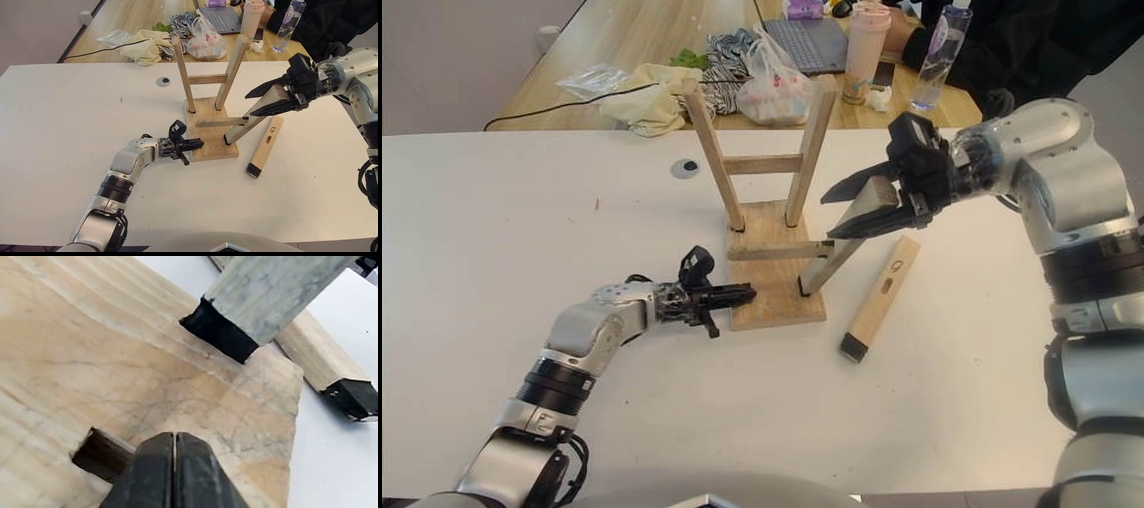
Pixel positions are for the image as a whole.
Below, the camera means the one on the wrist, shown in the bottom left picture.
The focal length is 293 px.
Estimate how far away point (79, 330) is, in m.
0.116
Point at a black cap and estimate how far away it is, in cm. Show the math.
Pixel: (225, 329)
Endpoints: (194, 311), (247, 359)
Apparent size = √((247 - 194)² + (359 - 311)²) = 72 px
True size ≈ 3.6 cm
Distance from the camera = focal length × true size / apparent size = 293 × 3.6 / 72 = 14.6 cm
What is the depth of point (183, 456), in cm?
7.8
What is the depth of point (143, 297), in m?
0.152
